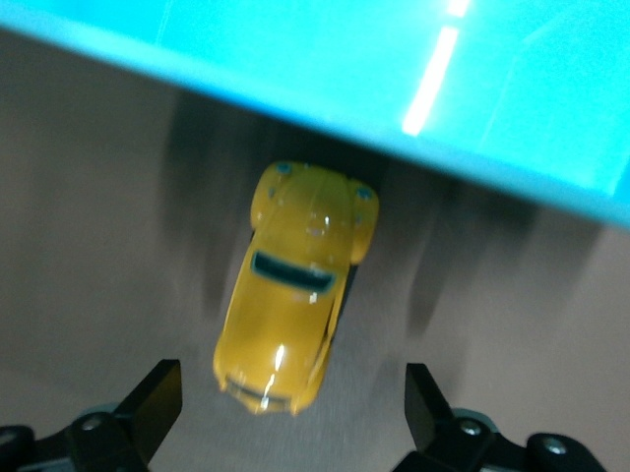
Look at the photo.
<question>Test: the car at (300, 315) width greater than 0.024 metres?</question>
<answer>Yep</answer>
